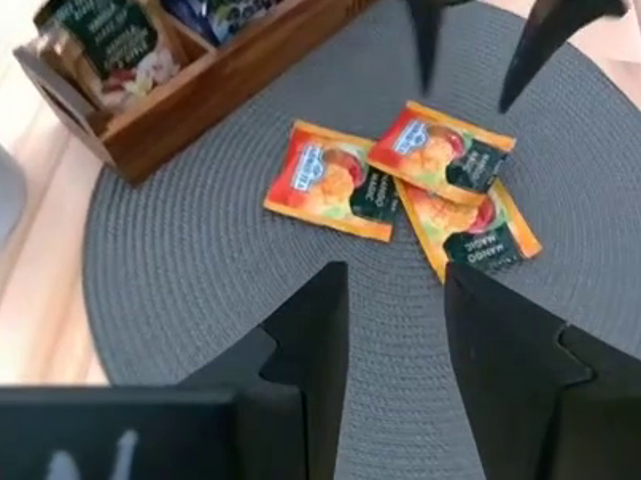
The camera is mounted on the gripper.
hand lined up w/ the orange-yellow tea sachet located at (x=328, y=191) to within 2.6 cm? nope
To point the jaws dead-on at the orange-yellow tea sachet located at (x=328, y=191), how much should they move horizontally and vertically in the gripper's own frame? left 2.5 cm, then down 4.6 cm
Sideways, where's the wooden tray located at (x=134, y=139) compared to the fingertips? left 13.1 cm
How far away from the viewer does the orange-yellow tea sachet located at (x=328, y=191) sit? 30.9 cm
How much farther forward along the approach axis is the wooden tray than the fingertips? 18.0 cm
